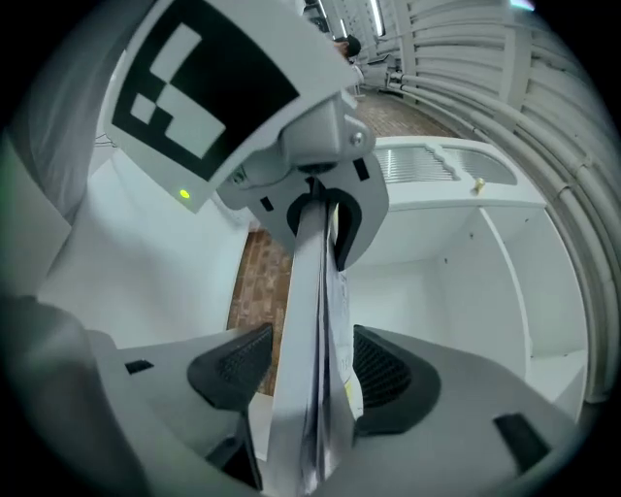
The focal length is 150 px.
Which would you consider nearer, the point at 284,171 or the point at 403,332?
the point at 284,171

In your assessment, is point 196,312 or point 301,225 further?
point 196,312

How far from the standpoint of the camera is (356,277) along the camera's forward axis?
444 mm

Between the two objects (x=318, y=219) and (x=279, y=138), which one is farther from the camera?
(x=318, y=219)

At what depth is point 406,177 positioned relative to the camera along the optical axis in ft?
0.842

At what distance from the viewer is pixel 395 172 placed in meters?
0.273

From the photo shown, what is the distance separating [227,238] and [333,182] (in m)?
0.684

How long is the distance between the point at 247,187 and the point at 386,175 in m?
0.298

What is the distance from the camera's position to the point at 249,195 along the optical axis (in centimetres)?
10.5

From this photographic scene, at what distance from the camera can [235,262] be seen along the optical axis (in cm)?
60.4

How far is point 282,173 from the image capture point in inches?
3.62

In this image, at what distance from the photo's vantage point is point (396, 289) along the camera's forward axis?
39.0 cm

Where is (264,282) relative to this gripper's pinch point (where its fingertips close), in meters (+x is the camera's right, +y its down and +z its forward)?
(-0.189, 0.082, 0.508)

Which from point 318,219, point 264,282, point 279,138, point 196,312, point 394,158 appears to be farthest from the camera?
point 264,282

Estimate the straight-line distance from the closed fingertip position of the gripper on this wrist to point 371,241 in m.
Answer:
0.090

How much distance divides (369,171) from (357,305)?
0.391 m

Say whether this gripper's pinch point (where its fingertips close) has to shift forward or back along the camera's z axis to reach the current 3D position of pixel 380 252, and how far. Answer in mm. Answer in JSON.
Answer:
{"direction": "forward", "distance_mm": 257}

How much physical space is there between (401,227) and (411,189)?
0.254 feet

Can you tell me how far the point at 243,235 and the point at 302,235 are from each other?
0.647m

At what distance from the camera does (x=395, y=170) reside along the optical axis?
0.905 feet

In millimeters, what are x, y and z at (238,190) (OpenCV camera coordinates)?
(-55, -47, 102)

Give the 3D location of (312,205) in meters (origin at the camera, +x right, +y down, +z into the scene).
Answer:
(0.003, -0.040, 0.123)

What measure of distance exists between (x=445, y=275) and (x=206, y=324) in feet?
2.562

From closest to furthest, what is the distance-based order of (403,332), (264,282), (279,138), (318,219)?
1. (279,138)
2. (318,219)
3. (403,332)
4. (264,282)

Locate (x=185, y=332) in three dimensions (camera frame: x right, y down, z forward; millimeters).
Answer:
(-394, 257, 350)

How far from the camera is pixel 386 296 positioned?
0.390 meters

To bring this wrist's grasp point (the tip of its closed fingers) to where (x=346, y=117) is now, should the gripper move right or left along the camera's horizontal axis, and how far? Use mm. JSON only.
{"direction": "right", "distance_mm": 27}
